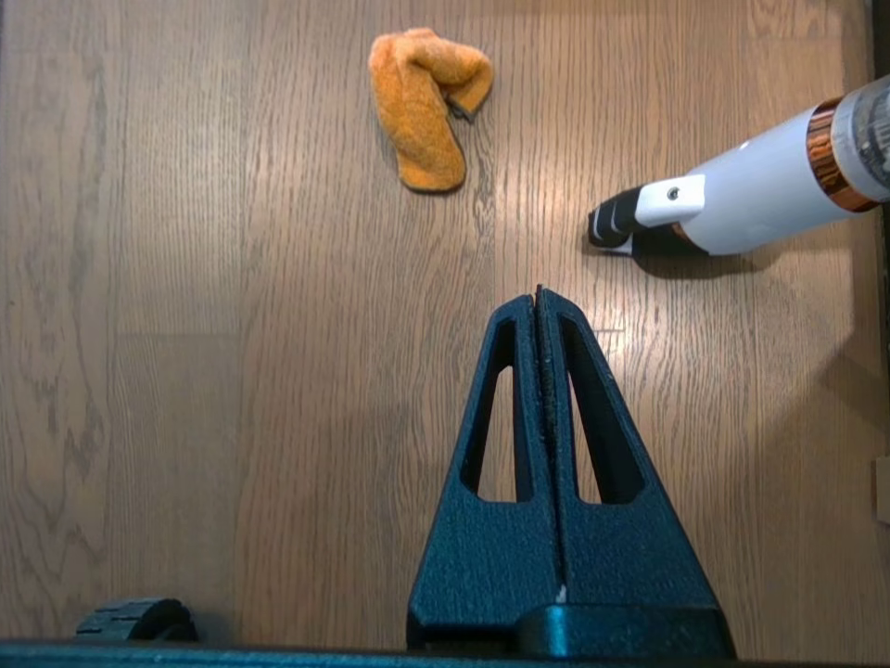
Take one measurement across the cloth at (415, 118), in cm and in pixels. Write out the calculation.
Actual span ≈ 13.2 cm
Edge pixels: (399, 176), (440, 37)
Span in pixels = √((440 - 399)² + (176 - 37)²) = 145 px
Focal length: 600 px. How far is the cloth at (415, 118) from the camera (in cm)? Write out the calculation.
Distance from the camera = focal length × actual span / span in pixels = 600 × 13.2 / 145 = 54.6 cm
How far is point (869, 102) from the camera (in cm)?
34.5
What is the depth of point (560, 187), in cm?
59.7
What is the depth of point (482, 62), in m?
0.577
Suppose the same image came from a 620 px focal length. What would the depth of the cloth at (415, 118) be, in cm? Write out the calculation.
Distance from the camera = focal length × actual span / span in pixels = 620 × 13.2 / 145 = 56.4 cm
